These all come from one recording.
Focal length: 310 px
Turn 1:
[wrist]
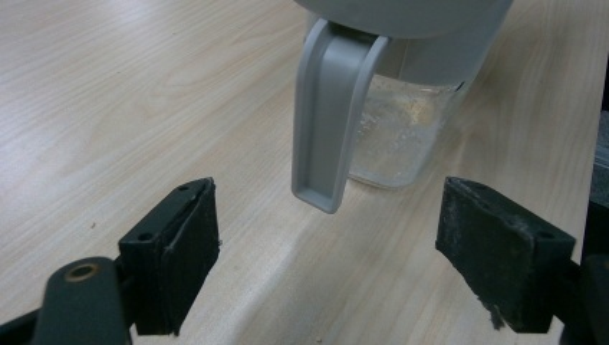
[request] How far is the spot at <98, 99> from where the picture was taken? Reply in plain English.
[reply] Maybe 20.9 centimeters.
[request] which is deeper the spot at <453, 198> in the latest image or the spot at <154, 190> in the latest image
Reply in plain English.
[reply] The spot at <154, 190> in the latest image is the more distant one.
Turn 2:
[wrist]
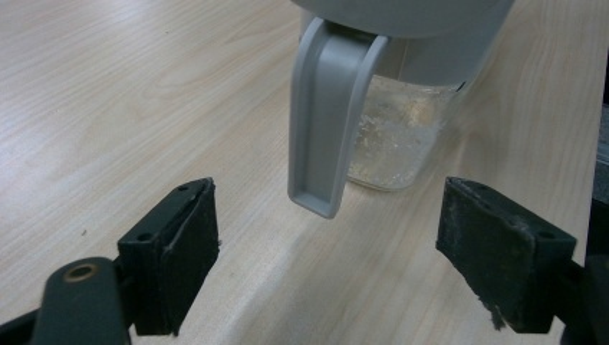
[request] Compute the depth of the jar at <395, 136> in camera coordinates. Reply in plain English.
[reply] About 13.4 centimeters from the camera.
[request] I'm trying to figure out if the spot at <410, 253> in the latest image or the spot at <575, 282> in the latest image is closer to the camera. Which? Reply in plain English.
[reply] Going with the spot at <575, 282> in the latest image.
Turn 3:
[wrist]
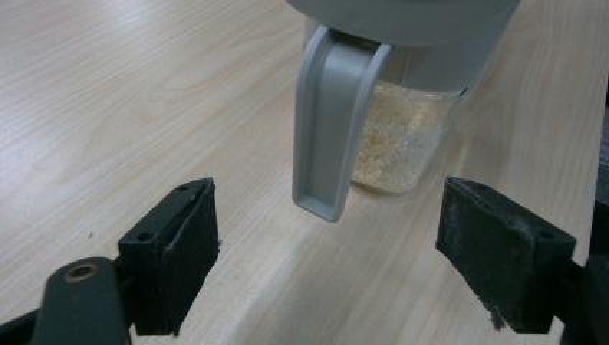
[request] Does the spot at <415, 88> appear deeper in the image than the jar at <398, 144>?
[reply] No.
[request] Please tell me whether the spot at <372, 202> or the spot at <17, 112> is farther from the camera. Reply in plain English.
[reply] The spot at <17, 112>, by depth.
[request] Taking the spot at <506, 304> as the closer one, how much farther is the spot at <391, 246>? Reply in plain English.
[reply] Depth difference is 7.6 centimeters.
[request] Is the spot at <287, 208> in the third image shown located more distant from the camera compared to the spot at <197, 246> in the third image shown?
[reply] Yes.
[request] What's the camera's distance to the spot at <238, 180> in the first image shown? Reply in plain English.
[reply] Roughly 17.0 centimeters from the viewpoint.
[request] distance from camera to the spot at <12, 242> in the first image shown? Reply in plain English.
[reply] 14.5 centimeters from the camera.
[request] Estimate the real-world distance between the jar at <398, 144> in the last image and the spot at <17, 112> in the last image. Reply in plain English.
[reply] roughly 23.6 centimeters
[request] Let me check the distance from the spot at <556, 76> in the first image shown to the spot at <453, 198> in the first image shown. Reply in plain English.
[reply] Roughly 22.5 centimeters.
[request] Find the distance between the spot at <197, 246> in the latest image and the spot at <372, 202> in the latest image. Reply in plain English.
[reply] I get 10.3 centimeters.
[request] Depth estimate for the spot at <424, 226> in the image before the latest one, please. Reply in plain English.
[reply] It's roughly 15.2 centimeters from the lens.
